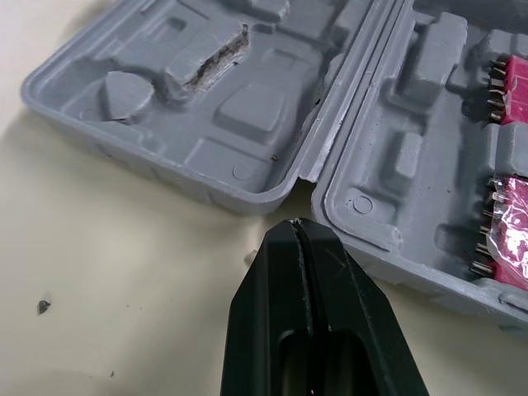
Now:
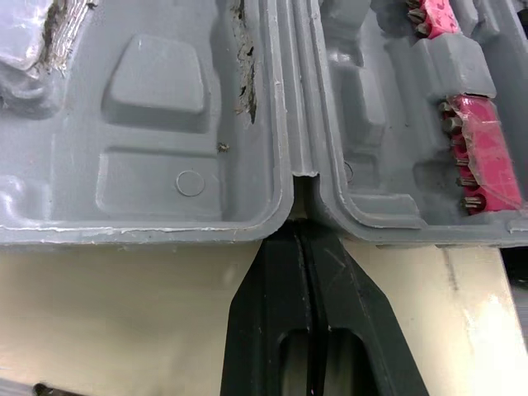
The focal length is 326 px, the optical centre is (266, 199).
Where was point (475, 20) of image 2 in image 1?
out of view
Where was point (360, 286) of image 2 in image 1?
on the gripper
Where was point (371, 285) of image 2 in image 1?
on the gripper
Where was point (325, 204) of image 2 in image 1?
moved
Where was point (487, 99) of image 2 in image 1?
out of view
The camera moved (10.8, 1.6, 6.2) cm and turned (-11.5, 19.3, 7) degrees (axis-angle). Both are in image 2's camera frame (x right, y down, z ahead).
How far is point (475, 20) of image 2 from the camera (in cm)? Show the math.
In image 1: out of view, so can't triangulate
Estimated depth ≈ 14.6 cm
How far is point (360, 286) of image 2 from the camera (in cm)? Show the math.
In image 1: it moves with the camera, so can't triangulate
Estimated depth ≈ 6.6 cm
